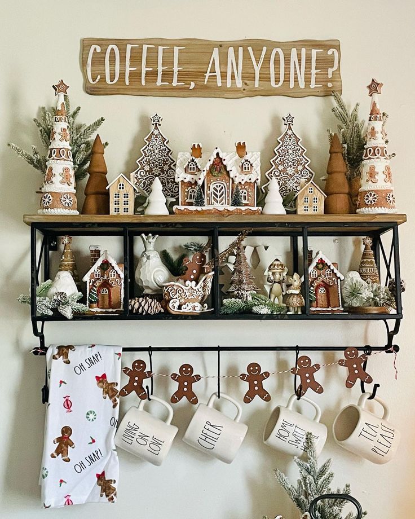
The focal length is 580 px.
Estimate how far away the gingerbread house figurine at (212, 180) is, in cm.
151.4
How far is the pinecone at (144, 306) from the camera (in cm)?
146.1
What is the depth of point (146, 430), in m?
1.502
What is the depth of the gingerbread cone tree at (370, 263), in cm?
155.9
